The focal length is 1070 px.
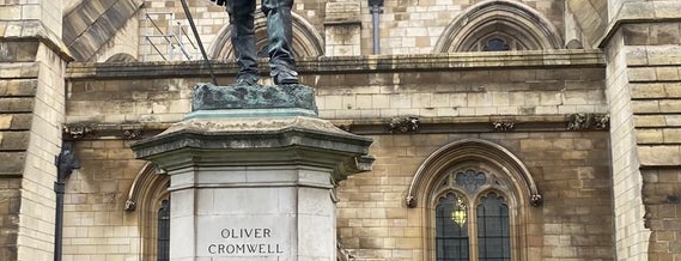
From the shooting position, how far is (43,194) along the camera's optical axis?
1684 cm

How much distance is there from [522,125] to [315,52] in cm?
861

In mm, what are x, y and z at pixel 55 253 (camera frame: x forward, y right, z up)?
(17118, -4594, -1979)

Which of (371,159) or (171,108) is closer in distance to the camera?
(371,159)

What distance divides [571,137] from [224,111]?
954 cm

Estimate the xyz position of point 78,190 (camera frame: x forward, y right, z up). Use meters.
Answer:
(17.38, -4.29, -0.99)

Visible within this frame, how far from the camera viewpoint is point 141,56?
81.9ft

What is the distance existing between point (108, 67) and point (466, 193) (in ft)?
20.5

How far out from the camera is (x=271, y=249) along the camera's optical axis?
27.9ft

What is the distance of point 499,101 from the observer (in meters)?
17.3

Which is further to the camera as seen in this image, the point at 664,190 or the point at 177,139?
the point at 664,190

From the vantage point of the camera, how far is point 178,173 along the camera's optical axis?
346 inches

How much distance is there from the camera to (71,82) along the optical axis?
17829 mm

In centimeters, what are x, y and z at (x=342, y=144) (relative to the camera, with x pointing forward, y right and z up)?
(866, 2, -11)

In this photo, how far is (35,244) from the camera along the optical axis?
54.0ft

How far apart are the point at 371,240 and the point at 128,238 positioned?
3.94m

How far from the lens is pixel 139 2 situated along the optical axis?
81.7 ft

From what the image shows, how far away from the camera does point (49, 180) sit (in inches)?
672

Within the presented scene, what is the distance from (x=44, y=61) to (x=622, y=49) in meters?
9.14

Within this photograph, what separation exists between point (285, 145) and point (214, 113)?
78 cm
